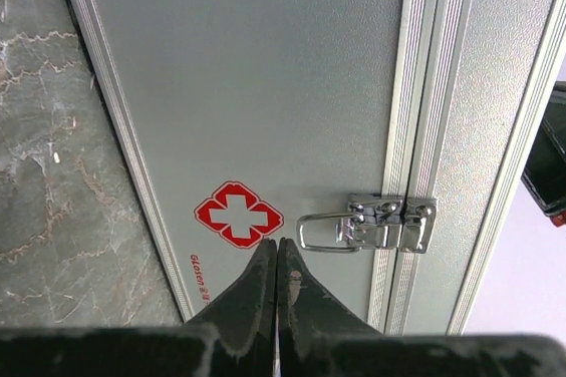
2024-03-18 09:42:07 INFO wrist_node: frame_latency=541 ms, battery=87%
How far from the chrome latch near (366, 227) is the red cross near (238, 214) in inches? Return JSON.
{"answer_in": 2.2}
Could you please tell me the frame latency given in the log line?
541 ms
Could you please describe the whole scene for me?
A silver-grey case with ridged metal edges and a shiny metal latch rests on a grey, marble-patterned surface. A red emblem with a pale cross and some red lettering are on the case. Dark gripper fingers reach in from the bottom, and part of a dark object shows at the right edge.
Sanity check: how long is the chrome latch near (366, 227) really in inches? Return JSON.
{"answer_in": 2.3}
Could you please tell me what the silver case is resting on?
A grey marble-patterned surface
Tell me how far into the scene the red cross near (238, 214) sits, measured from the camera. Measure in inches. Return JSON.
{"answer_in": 7.7}
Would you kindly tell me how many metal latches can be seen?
There is one metal latch in view.
